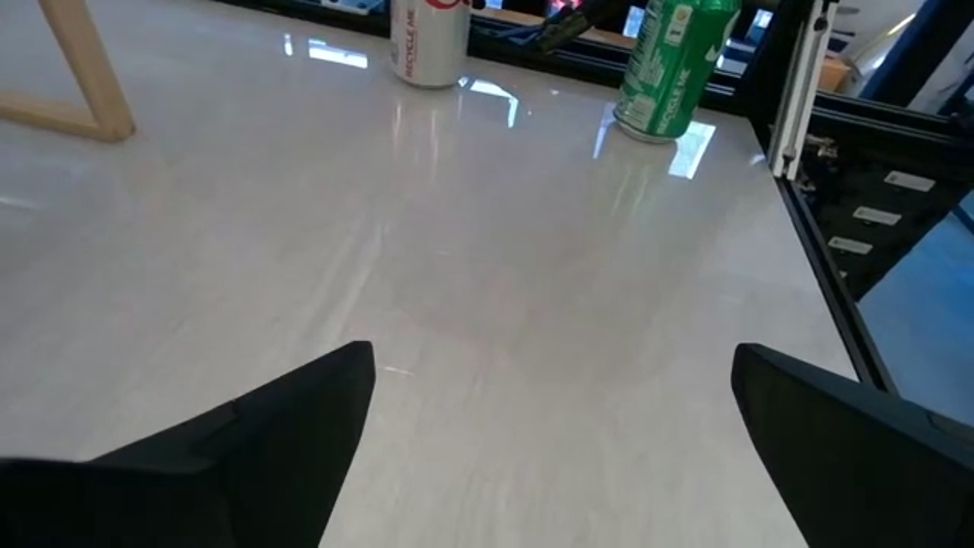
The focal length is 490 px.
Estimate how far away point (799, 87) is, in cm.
41.8
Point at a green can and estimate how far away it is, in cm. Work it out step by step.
Pixel: (688, 25)
Edges: (633, 51), (708, 76)
Size in the image = sqrt((708 - 633)**2 + (76 - 51)**2) = 79 px
True size ~ 6.2 cm
Depth = focal length * true size / size in the image = 490 * 6.2 / 79 = 38.5 cm
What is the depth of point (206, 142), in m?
0.333
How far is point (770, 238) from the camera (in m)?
0.349
